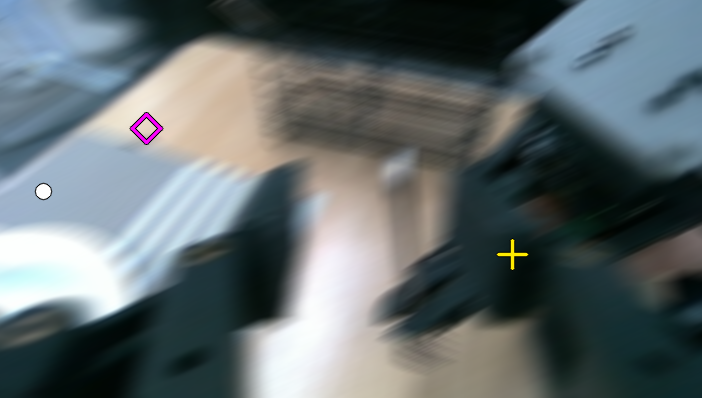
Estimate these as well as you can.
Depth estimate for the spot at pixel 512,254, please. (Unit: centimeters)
7.7
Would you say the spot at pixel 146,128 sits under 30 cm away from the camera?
Nope
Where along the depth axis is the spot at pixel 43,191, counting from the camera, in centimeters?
35.2
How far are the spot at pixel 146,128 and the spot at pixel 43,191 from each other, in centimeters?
11.7
